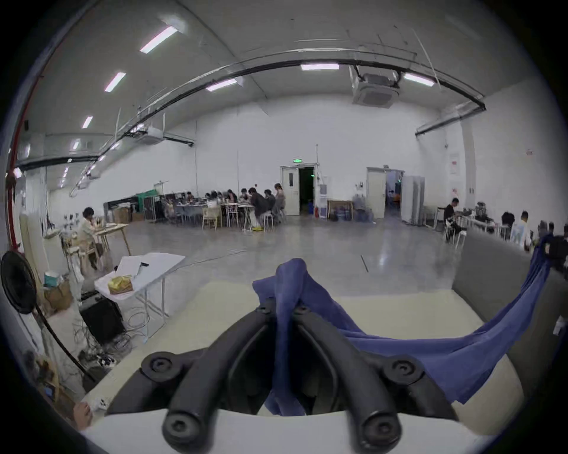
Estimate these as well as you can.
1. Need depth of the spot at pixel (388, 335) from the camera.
0.64 metres
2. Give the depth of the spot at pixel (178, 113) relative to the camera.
5.71 metres
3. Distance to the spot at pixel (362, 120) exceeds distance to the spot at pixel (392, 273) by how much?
3.42 metres
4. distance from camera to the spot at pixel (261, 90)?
5.26 metres
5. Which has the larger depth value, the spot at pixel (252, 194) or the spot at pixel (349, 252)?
the spot at pixel (252, 194)
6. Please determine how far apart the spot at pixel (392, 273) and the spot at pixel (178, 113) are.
9.74 metres
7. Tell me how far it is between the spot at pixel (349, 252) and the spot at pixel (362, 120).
5.88 metres
